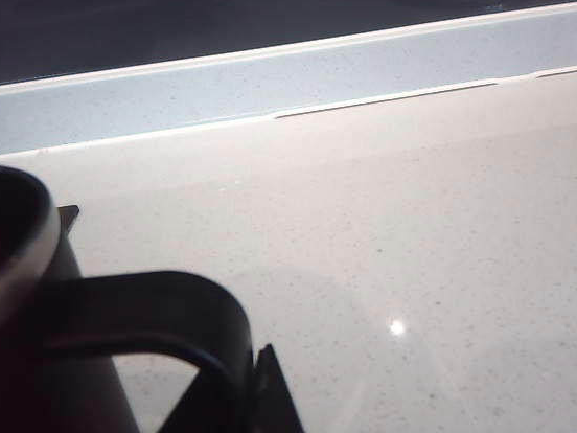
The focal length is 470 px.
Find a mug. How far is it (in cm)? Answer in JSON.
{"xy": [38, 328], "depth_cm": 7.3}
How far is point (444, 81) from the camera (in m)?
0.41
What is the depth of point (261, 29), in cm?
39.1
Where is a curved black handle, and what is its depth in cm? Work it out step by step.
Location: (172, 313)
Opposite edges: (46, 350), (251, 350)
Size in pixels = 251 - 46 = 205 px
Physical size: about 3.2 cm
Depth = focal length * physical size / size in pixels = 470 * 3.2 / 205 = 7.3 cm
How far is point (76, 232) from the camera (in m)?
0.28
